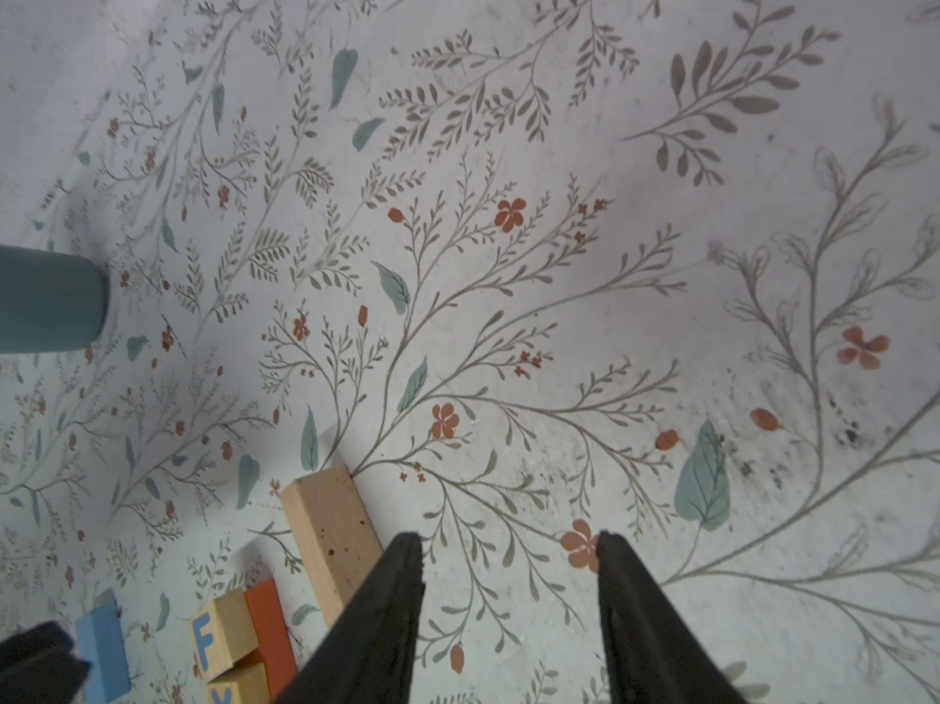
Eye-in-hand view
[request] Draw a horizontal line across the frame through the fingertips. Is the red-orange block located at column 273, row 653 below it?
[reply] Yep.
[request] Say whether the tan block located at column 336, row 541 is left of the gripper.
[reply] Yep.
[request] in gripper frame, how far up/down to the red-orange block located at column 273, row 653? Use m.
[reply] down 0.159
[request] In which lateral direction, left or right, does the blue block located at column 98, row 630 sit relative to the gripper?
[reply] left
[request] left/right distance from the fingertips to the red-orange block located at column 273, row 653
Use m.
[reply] left 0.123
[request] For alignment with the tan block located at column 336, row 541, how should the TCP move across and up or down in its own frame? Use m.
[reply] left 0.077, down 0.082
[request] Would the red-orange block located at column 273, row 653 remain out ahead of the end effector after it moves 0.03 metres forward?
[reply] Yep.
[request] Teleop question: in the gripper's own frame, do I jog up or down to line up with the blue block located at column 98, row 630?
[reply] down
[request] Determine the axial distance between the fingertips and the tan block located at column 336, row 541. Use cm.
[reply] 6.6
